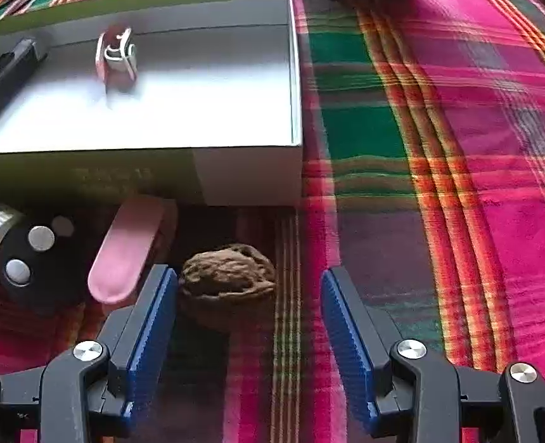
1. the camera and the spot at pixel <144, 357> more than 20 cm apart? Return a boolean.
false
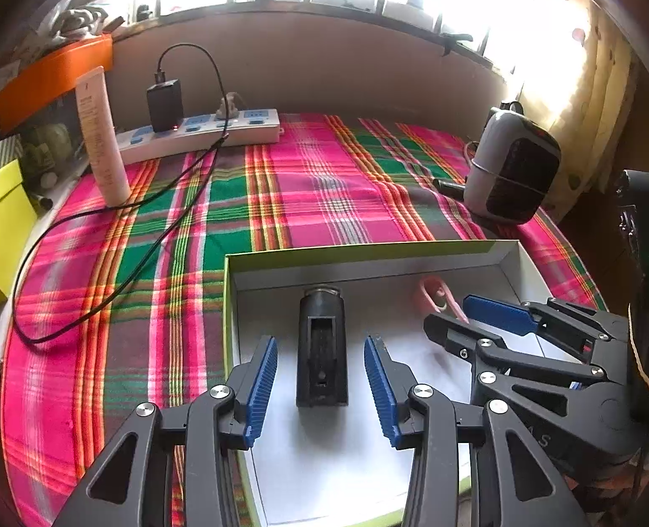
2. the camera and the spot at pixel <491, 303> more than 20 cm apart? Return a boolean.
false
